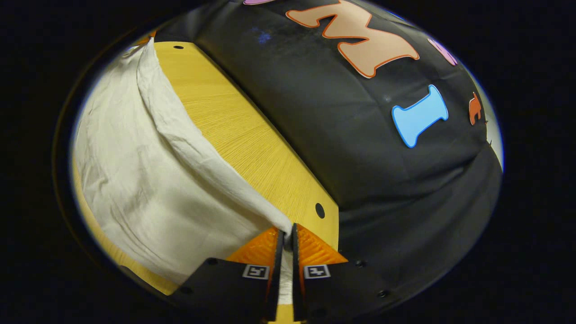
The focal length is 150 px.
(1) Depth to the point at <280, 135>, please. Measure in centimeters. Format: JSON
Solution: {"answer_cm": 45.8}
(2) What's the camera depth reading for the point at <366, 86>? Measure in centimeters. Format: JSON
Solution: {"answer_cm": 26.9}
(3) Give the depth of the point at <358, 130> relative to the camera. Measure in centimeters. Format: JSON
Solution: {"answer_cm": 35.0}
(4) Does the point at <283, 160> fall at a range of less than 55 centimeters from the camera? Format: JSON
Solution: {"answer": true}
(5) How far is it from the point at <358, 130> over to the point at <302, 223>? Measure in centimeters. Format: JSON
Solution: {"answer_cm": 30.8}
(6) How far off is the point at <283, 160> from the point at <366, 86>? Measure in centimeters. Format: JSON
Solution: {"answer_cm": 32.1}
